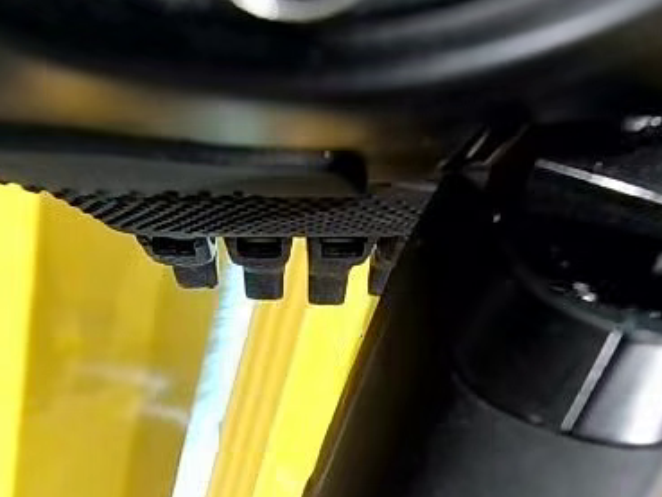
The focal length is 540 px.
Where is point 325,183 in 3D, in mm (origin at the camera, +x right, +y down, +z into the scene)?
(-1, -7, 64)

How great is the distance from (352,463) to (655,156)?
49 millimetres

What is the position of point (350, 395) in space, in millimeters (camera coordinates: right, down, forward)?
(3, 21, 77)

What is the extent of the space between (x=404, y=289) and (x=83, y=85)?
0.041 metres

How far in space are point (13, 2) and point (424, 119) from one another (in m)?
0.037

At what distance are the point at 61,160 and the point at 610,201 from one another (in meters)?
0.059

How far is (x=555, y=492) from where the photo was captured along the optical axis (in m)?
0.058

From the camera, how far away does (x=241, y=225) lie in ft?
0.316

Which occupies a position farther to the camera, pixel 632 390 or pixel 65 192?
pixel 65 192

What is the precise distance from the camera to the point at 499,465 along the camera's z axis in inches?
2.31

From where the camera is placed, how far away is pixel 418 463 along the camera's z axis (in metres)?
0.062

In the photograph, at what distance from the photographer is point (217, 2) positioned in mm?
49

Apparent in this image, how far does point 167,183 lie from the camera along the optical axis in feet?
0.222

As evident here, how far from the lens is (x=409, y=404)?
6.3 cm

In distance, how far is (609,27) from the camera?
48 mm

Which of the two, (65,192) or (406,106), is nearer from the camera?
(406,106)

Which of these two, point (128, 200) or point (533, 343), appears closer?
point (533, 343)

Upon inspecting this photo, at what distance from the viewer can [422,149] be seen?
2.40 inches

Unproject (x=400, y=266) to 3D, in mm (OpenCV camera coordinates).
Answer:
(9, 3, 72)

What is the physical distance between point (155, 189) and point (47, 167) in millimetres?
13
